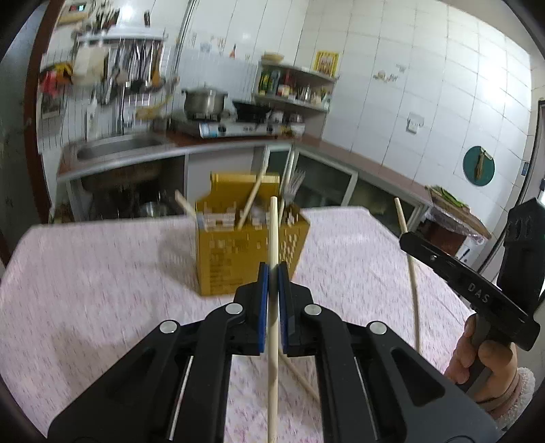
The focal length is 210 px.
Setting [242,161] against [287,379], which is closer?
[287,379]

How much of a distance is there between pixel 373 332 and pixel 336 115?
208.6 centimetres

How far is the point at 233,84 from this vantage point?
1484 millimetres

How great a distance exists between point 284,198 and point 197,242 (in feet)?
0.493

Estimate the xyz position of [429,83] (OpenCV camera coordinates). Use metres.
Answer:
(1.339, -1.133, 1.131)

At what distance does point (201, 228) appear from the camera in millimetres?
226

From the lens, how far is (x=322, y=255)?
17.21 inches

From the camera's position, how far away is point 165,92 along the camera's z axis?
108.1 cm

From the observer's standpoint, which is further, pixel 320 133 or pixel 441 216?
pixel 320 133

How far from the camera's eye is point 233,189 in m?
0.298

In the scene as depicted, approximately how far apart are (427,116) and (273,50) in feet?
5.008

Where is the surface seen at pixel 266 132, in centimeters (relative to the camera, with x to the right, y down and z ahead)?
(-3.6, -57.3, 134.4)

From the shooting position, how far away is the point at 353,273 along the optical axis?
1.315 feet

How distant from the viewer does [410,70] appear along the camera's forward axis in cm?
119.0

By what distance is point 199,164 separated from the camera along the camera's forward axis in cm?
105.1

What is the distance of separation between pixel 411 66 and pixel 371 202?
4.375 feet

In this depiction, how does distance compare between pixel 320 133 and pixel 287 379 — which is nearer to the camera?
pixel 287 379

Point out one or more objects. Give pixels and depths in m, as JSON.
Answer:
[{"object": "steel sink", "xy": [116, 146], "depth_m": 0.796}, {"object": "steel pot", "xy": [203, 101], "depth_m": 1.004}, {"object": "gas stove", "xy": [235, 128], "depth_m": 1.131}]
